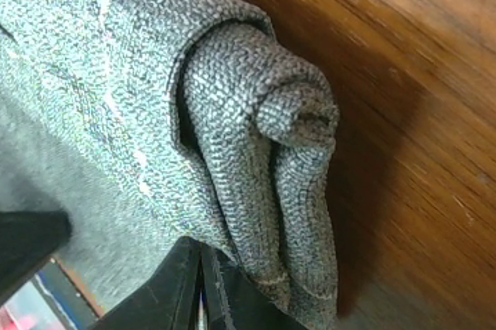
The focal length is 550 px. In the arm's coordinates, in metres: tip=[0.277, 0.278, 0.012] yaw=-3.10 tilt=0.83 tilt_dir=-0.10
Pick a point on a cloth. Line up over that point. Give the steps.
Cloth: at (109, 90)
Where the gripper would land: (221, 231)
Error right in the image ~ -0.011 m
Error up in the image ~ 0.053 m
Image right, in the arm's axes = (cos(yaw), sin(yaw)) = (cos(-3.10), sin(-3.10)) = (-0.999, -0.042)
Image up, in the arm's axes = (-sin(yaw), cos(yaw)) = (0.042, -0.999)
Move = error right * image right + error up * image up = -0.011 * (-0.999, -0.042) + 0.053 * (0.042, -0.999) = (0.013, -0.052) m
New position = tip + move = (0.277, 0.278) + (0.013, -0.052) = (0.290, 0.226) m
Distance to move = sqrt(0.013**2 + (-0.052)**2) = 0.054 m
Lined up before moving (within 0.02 m)? 0.054 >= 0.02, so no
